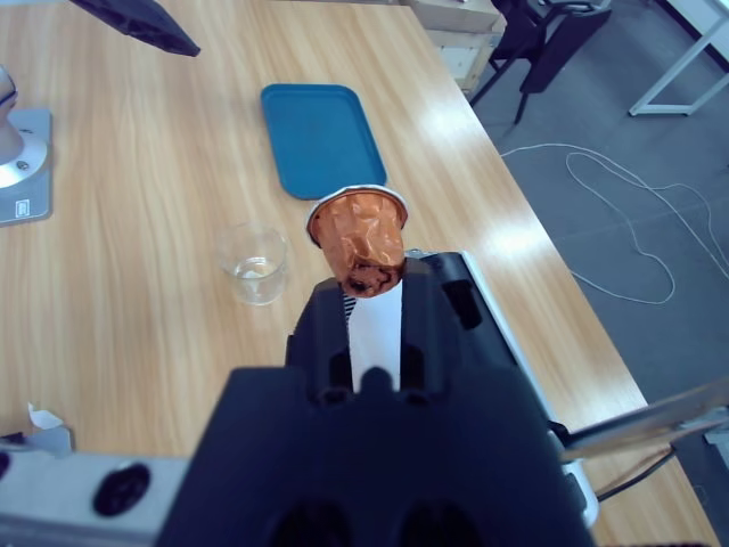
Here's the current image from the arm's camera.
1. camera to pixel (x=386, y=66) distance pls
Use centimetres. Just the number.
68.4
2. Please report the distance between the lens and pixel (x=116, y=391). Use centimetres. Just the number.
35.2
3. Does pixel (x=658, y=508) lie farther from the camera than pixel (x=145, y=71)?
Nope.
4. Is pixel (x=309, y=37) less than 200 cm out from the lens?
Yep.
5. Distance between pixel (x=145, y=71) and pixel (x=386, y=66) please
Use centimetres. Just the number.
43.3
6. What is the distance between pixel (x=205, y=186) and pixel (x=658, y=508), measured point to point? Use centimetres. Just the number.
75.4
